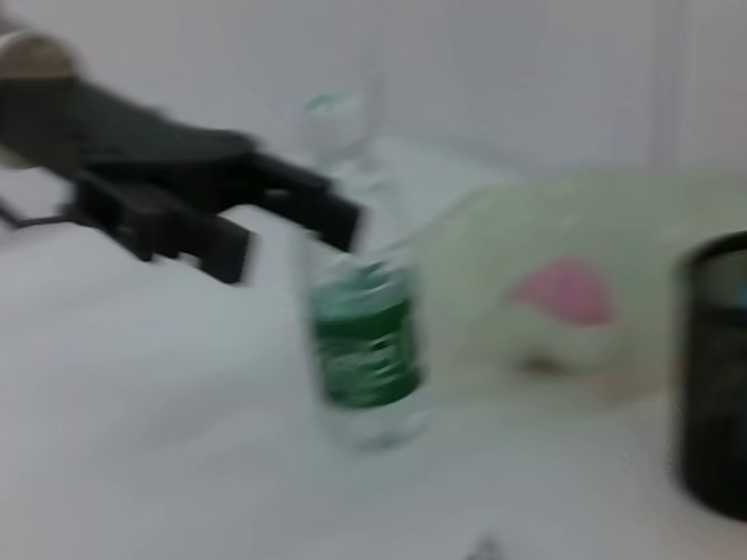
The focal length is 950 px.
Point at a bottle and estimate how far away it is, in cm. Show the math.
Location: (360, 291)
Endpoints: (303, 277), (411, 267)
Span in the image = √((411 − 303)² + (277 − 267)²) = 108 px
Real span ≈ 5.4 cm
Distance from the camera = focal length × real span / span in the image = 950 × 5.4 / 108 = 47.5 cm
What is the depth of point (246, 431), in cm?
54.1
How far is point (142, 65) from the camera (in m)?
0.874
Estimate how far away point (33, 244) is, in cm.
86.0
